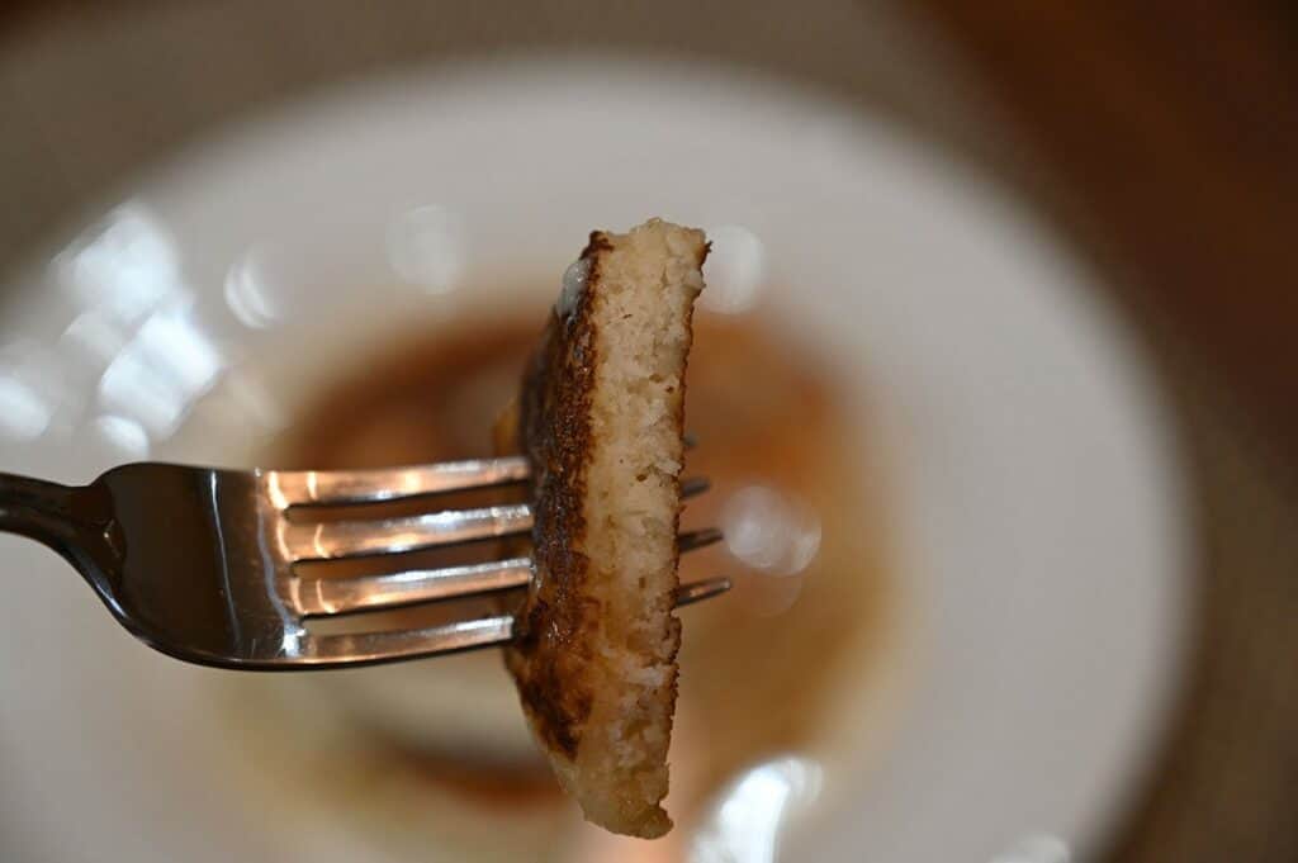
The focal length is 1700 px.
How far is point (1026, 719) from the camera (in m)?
0.190
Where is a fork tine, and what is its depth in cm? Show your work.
Location: (445, 634)
Endpoints: (293, 660), (730, 587)
Size in the image = sqrt((730 - 293)^2 + (660 - 587)^2) = 443 px
True size ≈ 4.4 cm
Depth = focal length * true size / size in the image = 1700 * 4.4 / 443 = 16.9 cm
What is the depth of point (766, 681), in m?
0.207
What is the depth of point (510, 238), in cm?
23.4
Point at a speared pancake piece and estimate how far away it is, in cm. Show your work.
Location: (607, 521)
Endpoints: (597, 821), (624, 235)
Size in the image = sqrt((624 - 597)^2 + (821 - 235)^2) = 587 px
True size ≈ 5.4 cm
Depth = focal length * true size / size in the image = 1700 * 5.4 / 587 = 15.6 cm
